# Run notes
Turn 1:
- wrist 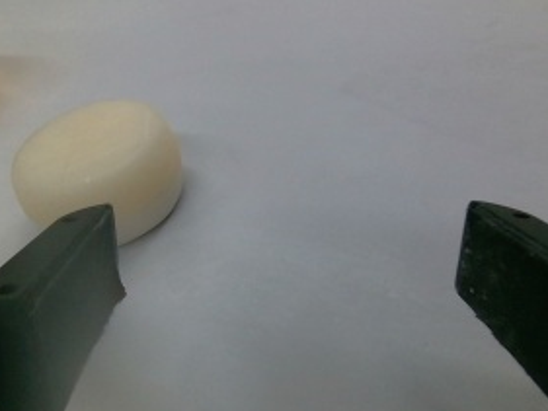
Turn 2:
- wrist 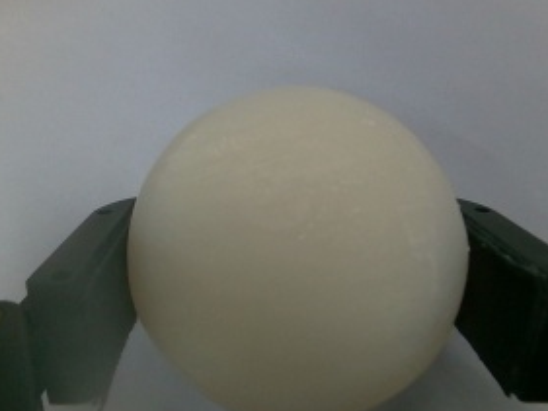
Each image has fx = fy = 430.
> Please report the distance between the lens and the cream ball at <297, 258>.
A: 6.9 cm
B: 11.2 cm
A
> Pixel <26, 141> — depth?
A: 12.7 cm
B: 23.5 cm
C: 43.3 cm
A
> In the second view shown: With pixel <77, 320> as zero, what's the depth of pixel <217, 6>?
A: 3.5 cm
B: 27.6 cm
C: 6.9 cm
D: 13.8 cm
C
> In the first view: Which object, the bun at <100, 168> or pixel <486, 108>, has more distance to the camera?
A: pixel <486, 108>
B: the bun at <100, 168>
A
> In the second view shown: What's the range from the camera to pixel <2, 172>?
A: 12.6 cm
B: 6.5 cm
A
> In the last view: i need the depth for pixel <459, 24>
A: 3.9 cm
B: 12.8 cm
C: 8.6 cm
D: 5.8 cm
B
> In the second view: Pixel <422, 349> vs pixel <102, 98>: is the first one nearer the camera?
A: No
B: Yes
B
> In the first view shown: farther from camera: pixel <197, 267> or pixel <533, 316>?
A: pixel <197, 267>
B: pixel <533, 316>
A
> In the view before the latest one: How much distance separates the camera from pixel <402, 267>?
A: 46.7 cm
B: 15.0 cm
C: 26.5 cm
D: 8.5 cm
B
